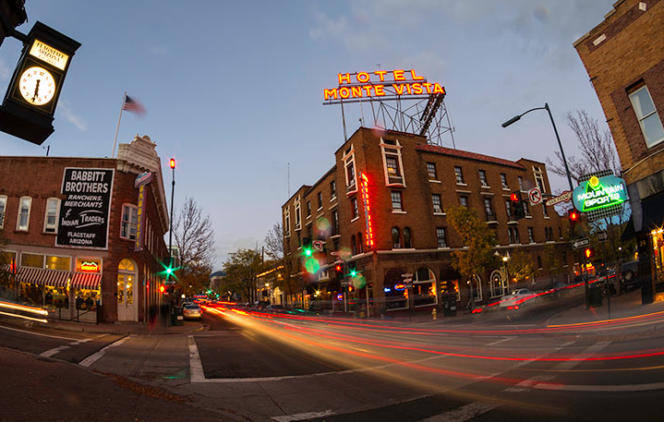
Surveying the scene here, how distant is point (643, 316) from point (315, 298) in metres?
36.2

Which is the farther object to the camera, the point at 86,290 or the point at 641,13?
the point at 86,290

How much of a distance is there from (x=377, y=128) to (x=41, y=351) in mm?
31774

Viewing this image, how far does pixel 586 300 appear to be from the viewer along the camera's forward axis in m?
20.2

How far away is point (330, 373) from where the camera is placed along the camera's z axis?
918 cm

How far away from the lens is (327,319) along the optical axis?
3247cm

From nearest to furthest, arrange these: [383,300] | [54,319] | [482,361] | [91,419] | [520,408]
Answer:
[91,419] < [520,408] < [482,361] < [54,319] < [383,300]

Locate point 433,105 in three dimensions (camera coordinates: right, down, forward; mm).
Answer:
(11445, -11963, 41088)

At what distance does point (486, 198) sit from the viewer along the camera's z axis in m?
40.8

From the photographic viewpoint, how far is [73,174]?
77.6 feet

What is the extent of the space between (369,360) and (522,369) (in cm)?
421

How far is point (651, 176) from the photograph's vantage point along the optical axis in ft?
47.0

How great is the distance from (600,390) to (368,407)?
367 cm

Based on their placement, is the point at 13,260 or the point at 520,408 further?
the point at 13,260

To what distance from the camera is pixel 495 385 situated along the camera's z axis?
703 cm

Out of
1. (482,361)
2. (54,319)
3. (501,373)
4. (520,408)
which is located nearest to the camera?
(520,408)

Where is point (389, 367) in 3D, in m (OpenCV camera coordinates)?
(1.49, 4.12, 9.65)

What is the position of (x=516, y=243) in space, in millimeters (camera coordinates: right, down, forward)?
(20825, 3601, 41663)

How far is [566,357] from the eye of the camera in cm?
923

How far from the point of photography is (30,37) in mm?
5964

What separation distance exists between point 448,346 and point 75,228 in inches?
929

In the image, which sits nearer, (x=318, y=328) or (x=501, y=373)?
(x=501, y=373)

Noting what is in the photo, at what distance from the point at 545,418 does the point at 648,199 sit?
14045mm
